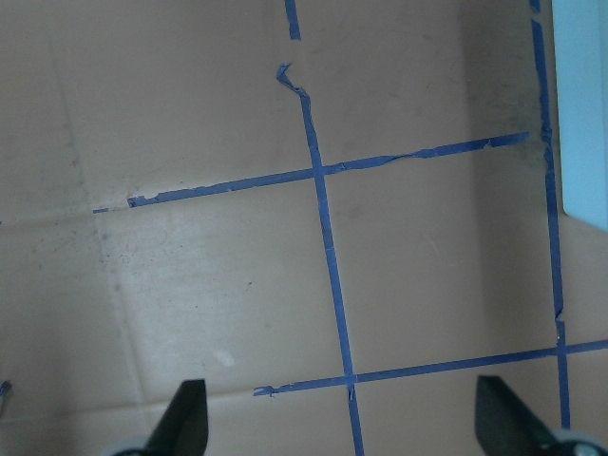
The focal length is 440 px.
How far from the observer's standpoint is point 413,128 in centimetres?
45.6

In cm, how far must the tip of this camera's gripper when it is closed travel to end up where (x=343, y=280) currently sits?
32.9

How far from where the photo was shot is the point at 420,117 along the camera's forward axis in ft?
1.49

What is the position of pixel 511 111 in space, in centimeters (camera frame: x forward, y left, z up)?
(45.0, -20.7, 11.6)

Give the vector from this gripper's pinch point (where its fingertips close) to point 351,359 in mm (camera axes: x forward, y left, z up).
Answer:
(344, -38, -94)

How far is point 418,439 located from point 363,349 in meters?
0.13

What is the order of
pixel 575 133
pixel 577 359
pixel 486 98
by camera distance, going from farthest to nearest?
pixel 577 359
pixel 486 98
pixel 575 133

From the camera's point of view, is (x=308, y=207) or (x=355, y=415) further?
(x=355, y=415)

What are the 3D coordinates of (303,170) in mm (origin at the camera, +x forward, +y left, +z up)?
(467, 7, 58)

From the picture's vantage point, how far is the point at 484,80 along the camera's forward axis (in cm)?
44.5

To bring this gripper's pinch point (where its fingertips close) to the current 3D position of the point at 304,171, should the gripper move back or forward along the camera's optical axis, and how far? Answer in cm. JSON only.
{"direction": "forward", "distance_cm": 30.8}

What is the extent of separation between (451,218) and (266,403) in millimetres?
301

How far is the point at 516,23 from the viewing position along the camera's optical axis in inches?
17.12

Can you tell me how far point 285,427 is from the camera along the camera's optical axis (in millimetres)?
521

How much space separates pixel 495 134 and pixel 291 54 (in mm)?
226

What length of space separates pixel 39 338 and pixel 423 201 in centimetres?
46.7

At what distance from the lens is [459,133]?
1.494 ft

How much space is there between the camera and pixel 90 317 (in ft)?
1.66

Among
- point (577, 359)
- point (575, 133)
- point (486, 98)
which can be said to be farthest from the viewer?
point (577, 359)

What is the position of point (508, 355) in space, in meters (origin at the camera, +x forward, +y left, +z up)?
(0.496, -0.225, -0.148)

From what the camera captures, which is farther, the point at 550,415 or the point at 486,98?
the point at 550,415

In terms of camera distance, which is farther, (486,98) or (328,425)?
(328,425)

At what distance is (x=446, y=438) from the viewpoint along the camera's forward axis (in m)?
0.52

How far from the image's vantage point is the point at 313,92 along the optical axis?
45.3 cm

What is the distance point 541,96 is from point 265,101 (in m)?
0.28

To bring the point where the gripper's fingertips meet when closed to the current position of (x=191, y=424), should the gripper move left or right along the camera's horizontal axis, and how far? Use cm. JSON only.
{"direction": "left", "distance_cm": 4.5}

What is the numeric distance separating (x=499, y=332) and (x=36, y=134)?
551mm
